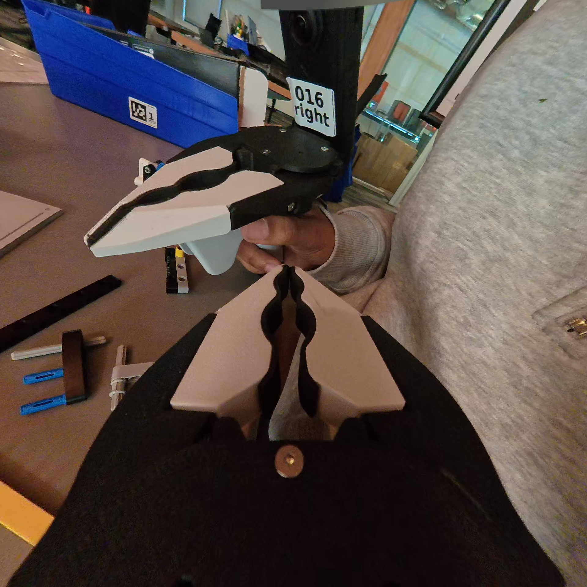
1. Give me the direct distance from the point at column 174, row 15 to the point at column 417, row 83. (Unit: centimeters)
468.9 cm
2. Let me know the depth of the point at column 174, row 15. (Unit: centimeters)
Its depth is about 463.6 cm.
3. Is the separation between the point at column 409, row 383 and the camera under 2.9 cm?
No
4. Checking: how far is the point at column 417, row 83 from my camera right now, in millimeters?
It's roughly 4225 mm from the lens.
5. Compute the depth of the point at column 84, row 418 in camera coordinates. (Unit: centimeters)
Estimated at 12.5 cm.
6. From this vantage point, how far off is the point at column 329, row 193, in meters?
I'd say 2.447 m.
